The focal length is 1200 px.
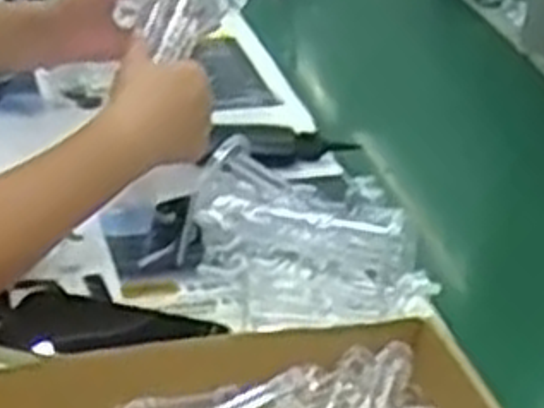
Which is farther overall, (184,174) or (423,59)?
(423,59)

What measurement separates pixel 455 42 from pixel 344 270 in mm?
848

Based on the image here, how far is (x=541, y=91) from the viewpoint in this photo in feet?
5.123

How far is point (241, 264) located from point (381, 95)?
83.4 cm

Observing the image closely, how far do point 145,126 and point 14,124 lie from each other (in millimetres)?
289

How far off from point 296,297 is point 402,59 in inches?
32.86

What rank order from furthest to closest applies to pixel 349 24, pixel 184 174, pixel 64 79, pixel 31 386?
pixel 349 24
pixel 64 79
pixel 184 174
pixel 31 386

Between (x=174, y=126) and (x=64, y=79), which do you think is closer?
(x=174, y=126)

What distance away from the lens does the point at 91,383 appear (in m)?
0.736

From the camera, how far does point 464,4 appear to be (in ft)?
5.166

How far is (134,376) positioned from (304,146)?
0.377 metres

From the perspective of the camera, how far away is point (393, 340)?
0.774 metres

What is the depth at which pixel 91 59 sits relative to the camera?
1.130m

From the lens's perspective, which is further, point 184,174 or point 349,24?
point 349,24

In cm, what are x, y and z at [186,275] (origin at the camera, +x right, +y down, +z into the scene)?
(-6.6, 5.5, 92.3)

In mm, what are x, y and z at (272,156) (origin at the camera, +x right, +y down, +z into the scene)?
(0, -41, 1048)

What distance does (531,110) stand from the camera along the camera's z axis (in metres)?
1.576

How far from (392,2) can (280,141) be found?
1.887 feet

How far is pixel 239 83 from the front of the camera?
3.936 feet

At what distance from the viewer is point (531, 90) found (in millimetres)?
1572

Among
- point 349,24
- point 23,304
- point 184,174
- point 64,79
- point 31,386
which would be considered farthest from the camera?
point 349,24

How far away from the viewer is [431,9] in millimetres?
1574

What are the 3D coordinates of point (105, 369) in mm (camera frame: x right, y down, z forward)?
(-102, 101, 735)
